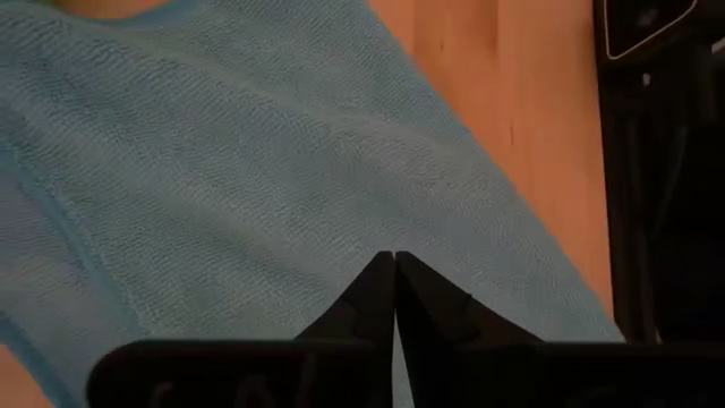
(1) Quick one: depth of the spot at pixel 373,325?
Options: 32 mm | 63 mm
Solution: 63 mm
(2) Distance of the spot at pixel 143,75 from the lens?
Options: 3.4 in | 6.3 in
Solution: 6.3 in
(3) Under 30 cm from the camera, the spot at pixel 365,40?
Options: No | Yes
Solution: Yes
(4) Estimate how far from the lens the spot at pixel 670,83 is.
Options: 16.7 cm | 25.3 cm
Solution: 16.7 cm
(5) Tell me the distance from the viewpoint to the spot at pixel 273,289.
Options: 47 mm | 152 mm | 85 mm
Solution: 152 mm
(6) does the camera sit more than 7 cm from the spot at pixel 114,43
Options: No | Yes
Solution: Yes
